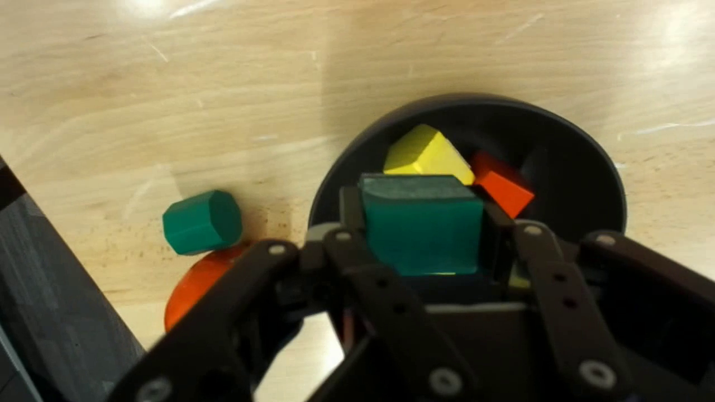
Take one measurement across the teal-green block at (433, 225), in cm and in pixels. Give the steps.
True span ≈ 4.1 cm
Edges: (365, 224), (483, 226)
Span in the image = √((483 - 365)² + (226 - 224)²) = 118 px
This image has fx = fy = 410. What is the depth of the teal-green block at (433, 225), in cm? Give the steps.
Distance from the camera = focal length · true span / span in the image = 410 · 4.1 / 118 = 14.2 cm
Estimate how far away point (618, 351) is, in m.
0.073
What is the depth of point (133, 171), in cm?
31.3
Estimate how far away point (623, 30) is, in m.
0.229
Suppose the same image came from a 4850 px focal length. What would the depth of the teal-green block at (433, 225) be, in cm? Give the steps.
Distance from the camera = focal length · true span / span in the image = 4850 · 4.1 / 118 = 168.5 cm
